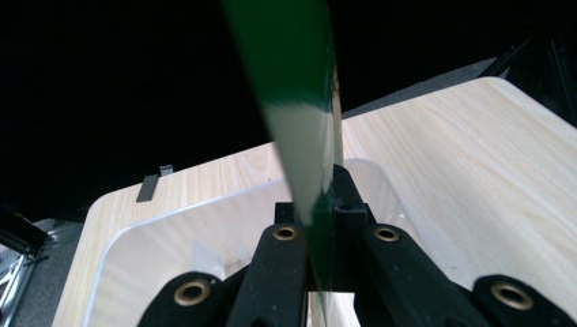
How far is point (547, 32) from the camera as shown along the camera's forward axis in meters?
1.023

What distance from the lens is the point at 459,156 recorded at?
342 millimetres

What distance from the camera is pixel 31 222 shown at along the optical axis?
3.655 ft

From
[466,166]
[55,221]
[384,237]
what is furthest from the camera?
[55,221]

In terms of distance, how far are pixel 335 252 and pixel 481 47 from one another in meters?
1.219

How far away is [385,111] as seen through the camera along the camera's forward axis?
1.369ft

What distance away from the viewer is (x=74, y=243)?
1197 millimetres

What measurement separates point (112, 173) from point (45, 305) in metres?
0.539

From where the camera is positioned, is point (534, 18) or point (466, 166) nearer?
point (466, 166)

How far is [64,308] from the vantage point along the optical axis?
1.027 ft

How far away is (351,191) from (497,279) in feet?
0.130

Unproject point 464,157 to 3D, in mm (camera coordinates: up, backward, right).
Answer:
(7, -339, 203)

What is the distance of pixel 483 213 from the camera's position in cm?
29.1

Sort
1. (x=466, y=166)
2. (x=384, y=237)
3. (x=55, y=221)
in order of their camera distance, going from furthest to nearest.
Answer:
(x=55, y=221) → (x=466, y=166) → (x=384, y=237)

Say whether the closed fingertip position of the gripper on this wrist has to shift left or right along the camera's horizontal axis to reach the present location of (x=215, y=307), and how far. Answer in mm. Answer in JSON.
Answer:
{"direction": "left", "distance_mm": 22}

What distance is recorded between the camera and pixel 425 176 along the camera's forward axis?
1.094 ft

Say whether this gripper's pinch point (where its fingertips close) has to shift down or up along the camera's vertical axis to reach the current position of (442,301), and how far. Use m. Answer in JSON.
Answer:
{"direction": "down", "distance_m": 0.017}

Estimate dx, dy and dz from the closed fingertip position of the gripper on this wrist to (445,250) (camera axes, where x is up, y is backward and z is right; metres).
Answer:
(-0.074, -0.163, 0.138)

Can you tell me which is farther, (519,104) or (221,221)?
(519,104)

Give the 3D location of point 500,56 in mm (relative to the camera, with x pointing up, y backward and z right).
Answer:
(389, -1069, 772)

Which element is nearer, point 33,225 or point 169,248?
point 169,248

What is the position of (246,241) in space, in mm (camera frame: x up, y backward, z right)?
(-78, -293, -41)

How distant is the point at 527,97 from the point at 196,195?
45.0cm

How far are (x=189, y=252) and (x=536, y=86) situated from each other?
4.845 ft

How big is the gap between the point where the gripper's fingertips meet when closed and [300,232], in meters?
0.040

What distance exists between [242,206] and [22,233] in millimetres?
1339

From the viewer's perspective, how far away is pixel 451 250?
0.898ft
